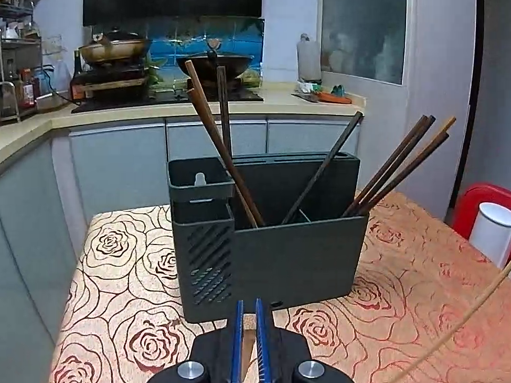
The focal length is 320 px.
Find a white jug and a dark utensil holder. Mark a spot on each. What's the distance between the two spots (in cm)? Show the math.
White jug: at (497, 227), depth ≈ 64.3 cm
Dark utensil holder: at (304, 260), depth ≈ 34.1 cm
Gap across the image ≈ 58.3 cm
Depth gap = 64.3 − 34.1 = 30.2 cm
Straight-line distance = √(gap across the image² + depth gap²) = √(58.3² + 30.2²) = 65.7 cm
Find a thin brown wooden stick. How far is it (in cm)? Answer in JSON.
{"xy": [424, 123], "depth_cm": 29.8}
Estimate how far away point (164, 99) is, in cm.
113.9
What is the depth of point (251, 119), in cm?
111.8
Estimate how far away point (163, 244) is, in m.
0.487
